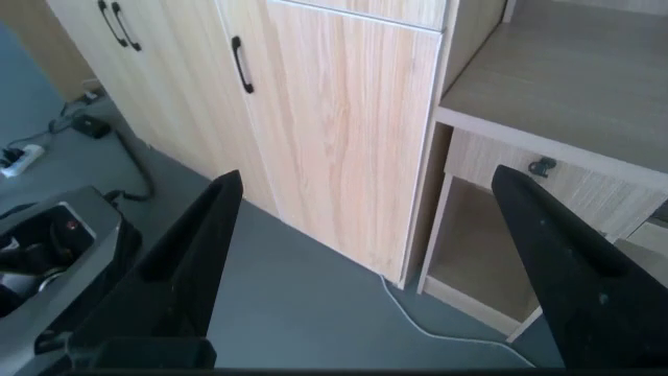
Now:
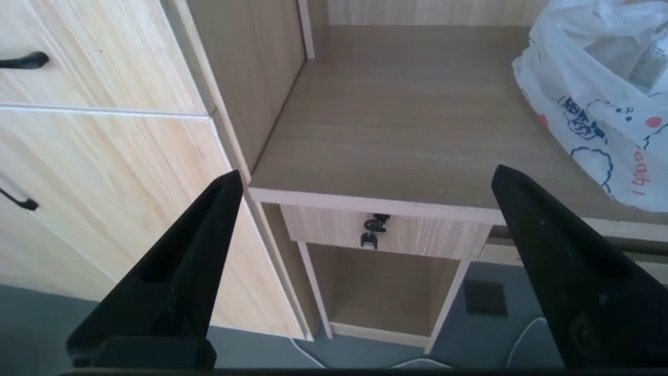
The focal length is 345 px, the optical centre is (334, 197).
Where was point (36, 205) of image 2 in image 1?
[252, 90]
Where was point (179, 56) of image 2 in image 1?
out of view
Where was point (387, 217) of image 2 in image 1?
[554, 164]
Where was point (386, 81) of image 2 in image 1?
[579, 54]
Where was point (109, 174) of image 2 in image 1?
[325, 73]
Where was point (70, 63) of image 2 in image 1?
out of view
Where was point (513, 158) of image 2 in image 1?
out of view
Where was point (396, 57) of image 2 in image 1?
[593, 35]
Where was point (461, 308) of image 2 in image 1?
hidden
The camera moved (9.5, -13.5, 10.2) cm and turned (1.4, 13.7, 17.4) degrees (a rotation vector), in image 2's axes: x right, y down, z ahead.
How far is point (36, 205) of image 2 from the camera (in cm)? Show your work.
Match in image 1: (252, 90)
Lens distortion: small
Without the rotation = (252, 90) rotated by (-1.4, -13.7, -17.4) degrees = (129, 134)
Shift in x = 129 − 36 = 93 px
Pixels from centre = 129 − 334 = -205 px
Depth = (focal length × move right − pixels from centre × move ahead) ÷ shift = (345 × 9.5 − (-205) × 10.2) ÷ 93 = (3277.5 − (-2091)) ÷ 93 = 5368.5 ÷ 93 = 57.7 cm
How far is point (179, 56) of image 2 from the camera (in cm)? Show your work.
Match in image 1: out of view, so can't triangulate
Estimated depth ≈ 31.3 cm
